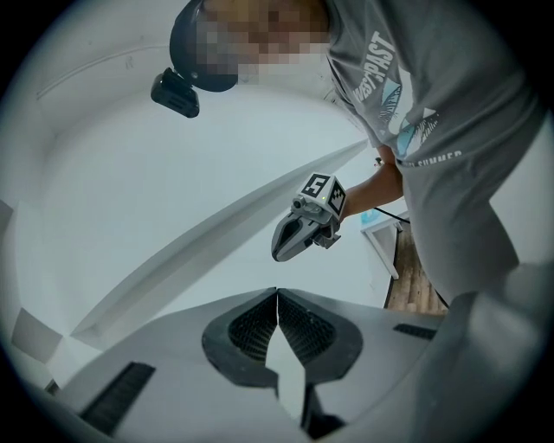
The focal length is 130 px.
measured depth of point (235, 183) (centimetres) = 55.3
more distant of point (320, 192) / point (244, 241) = point (244, 241)
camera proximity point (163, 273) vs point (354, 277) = point (163, 273)
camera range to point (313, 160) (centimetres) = 91.3
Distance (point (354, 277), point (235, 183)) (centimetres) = 98.1
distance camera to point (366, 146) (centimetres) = 247.5
